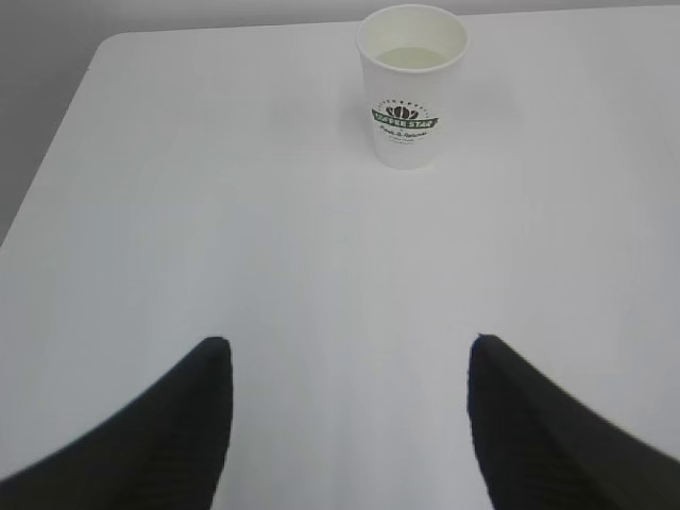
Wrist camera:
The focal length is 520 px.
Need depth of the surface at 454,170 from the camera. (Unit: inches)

18.3 inches.

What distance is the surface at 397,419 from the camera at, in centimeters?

33.5 centimeters.

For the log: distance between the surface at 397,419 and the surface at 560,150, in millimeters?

287 millimeters.

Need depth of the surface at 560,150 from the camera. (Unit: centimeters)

47.2 centimeters.

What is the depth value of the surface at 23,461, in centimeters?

33.5 centimeters.

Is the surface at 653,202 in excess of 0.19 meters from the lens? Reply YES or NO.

YES.

